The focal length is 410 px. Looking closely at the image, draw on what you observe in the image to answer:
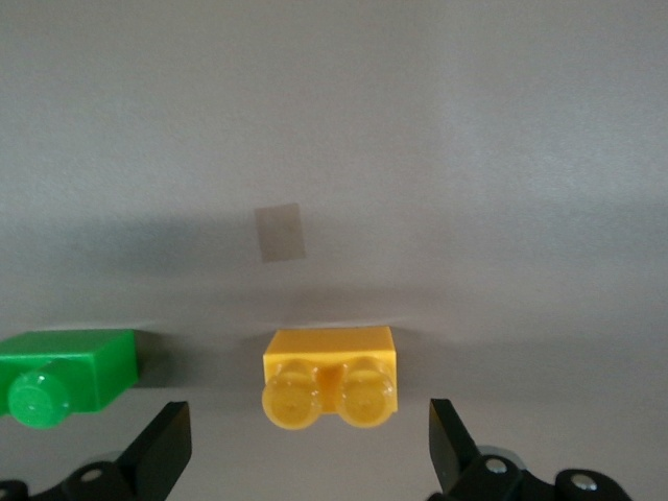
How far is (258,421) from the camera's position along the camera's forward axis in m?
0.232

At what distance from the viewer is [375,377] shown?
0.176m

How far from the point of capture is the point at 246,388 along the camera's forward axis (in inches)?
9.03

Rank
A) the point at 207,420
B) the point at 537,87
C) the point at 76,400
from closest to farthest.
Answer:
the point at 76,400 < the point at 537,87 < the point at 207,420

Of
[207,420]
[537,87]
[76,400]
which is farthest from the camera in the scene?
[207,420]

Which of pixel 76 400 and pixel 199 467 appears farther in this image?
pixel 199 467

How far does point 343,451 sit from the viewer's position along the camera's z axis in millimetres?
233

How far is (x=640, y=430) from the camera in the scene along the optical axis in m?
0.228

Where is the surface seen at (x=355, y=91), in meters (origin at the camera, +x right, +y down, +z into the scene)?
(0.009, -0.084, 0.207)

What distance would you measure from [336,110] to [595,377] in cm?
20.5

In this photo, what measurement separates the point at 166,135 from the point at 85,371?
4.85 inches

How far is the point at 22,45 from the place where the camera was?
0.207 meters

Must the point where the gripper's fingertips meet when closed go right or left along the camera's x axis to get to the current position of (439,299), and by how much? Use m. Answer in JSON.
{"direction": "right", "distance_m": 0.066}

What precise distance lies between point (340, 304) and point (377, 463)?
9.7 cm

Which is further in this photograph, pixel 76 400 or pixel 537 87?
pixel 537 87

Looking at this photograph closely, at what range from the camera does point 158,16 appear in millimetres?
204

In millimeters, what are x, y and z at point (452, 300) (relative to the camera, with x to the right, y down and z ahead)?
(63, 25, 221)

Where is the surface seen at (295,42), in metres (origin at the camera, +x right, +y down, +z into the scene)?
(-0.021, -0.108, 0.205)

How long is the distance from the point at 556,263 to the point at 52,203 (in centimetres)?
27.5

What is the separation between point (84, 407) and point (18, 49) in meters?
0.184

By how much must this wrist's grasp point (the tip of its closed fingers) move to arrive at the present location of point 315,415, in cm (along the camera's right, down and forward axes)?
(0.1, 0.8, 1.1)

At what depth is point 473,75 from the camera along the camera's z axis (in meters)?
0.205

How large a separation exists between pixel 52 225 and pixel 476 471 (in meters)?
0.235

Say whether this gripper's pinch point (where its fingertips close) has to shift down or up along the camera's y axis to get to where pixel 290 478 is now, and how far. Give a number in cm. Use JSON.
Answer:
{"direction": "down", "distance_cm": 6.9}

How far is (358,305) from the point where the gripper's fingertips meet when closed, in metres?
0.071

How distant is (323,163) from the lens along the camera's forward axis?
212 millimetres

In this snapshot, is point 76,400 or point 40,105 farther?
point 40,105
